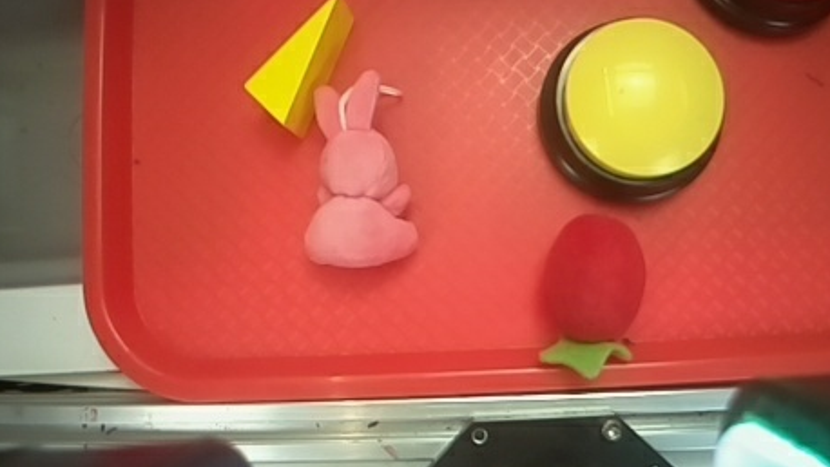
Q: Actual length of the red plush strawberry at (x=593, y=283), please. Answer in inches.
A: 2.6 in
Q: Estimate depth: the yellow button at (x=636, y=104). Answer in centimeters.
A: 25.8 cm
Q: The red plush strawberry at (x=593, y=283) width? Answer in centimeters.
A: 4.2 cm
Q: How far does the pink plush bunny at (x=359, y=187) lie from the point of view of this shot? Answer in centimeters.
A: 25.5 cm
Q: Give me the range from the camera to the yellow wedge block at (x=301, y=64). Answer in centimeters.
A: 26.0 cm
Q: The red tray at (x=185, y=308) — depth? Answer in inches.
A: 11.2 in
